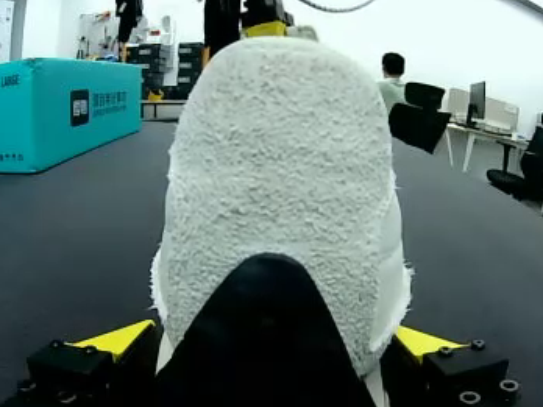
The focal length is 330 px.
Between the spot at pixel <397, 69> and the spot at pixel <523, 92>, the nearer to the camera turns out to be the spot at pixel <397, 69>.
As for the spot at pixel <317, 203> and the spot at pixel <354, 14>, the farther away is the spot at pixel <354, 14>.
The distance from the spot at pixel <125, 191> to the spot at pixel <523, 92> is 4.320m.
